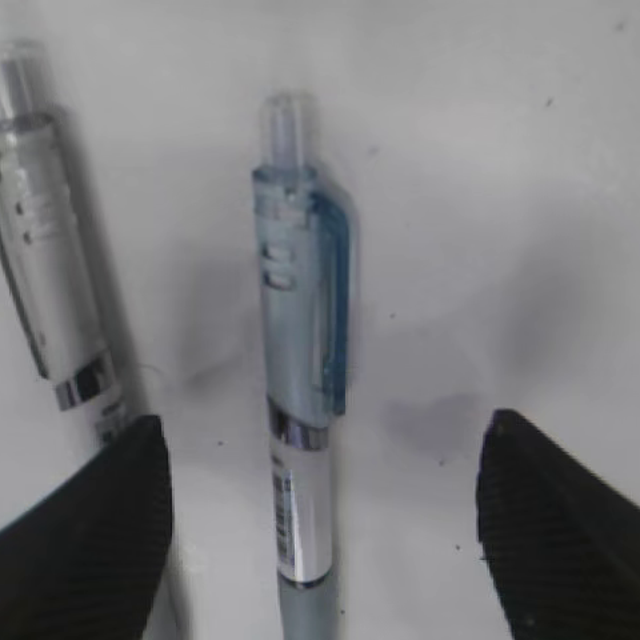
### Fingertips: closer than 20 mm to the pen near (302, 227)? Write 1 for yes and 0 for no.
0

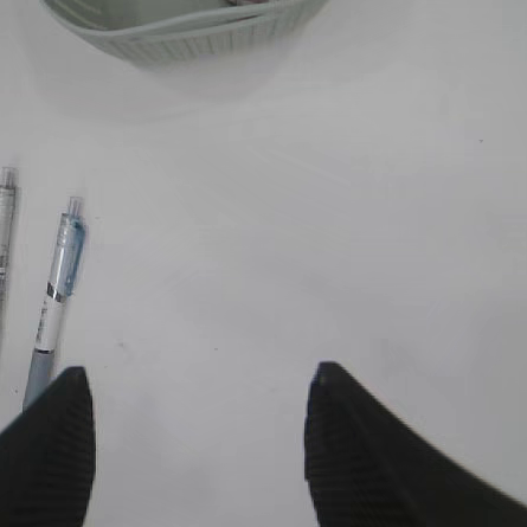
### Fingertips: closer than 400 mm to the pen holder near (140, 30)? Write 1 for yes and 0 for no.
1

